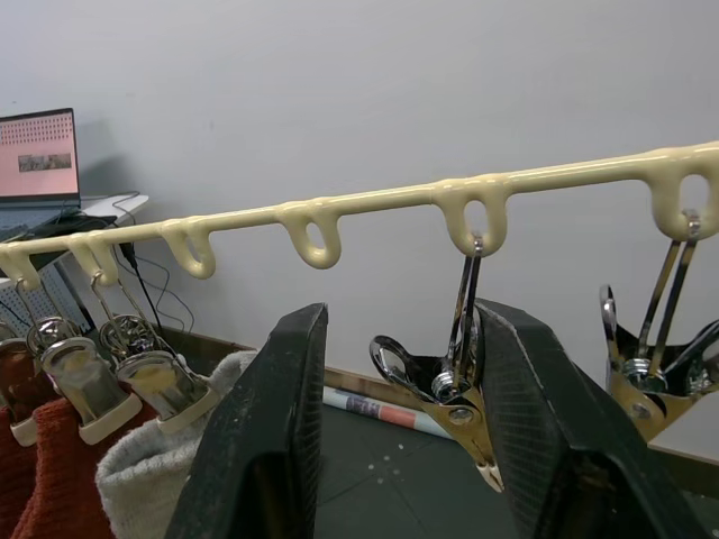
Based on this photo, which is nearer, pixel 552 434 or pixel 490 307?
pixel 552 434

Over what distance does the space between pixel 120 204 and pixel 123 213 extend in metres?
0.06

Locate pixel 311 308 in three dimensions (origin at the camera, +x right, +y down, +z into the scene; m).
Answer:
(-0.010, 0.009, 0.097)

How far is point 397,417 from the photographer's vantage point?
1.04 metres

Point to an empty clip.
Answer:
[448, 393]

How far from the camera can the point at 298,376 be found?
0.231ft

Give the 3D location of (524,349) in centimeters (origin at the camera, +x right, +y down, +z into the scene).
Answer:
(2.9, 1.4, 7.5)

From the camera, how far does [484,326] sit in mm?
98

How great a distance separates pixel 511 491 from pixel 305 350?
0.04m

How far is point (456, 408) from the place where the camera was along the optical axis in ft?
0.39

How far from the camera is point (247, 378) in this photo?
0.236ft

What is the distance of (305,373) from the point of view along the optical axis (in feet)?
0.24

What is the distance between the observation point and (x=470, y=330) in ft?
0.36

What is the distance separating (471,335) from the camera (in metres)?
0.11

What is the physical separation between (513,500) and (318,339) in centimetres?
4.6
